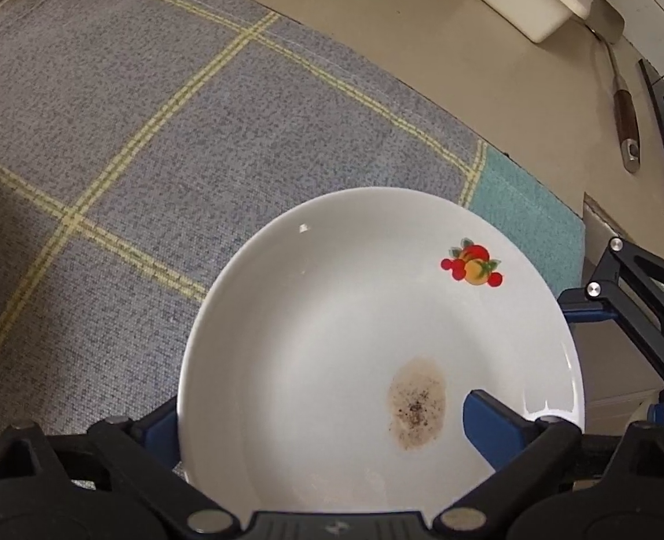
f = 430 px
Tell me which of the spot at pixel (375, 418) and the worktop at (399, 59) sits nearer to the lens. The spot at pixel (375, 418)
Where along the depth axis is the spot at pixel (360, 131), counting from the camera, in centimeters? 22.8cm
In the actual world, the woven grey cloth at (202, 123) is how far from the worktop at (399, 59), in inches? 5.8in
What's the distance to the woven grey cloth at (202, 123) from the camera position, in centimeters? 19.5cm
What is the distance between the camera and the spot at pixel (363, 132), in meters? 0.228m
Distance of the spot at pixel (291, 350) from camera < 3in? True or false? False
